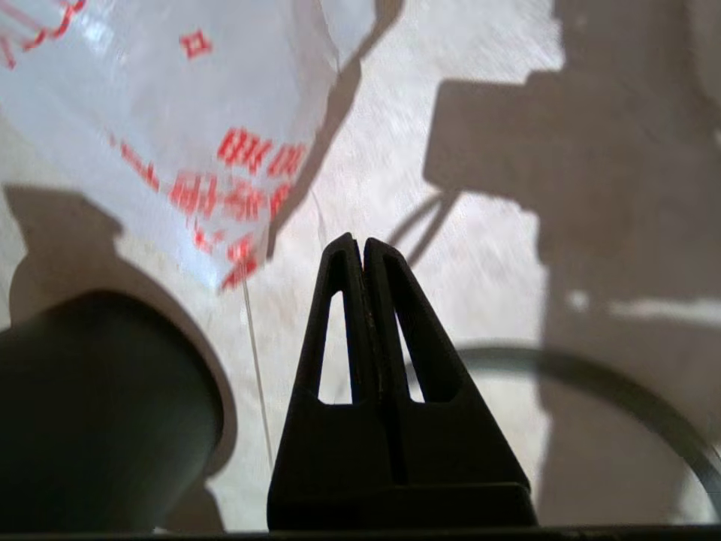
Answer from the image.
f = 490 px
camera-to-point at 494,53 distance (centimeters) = 25.0
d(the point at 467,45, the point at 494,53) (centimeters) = 1.4
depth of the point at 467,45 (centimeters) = 25.2
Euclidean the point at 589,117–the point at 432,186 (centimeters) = 8.7
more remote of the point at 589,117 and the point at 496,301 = point at 496,301
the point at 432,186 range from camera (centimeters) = 29.0
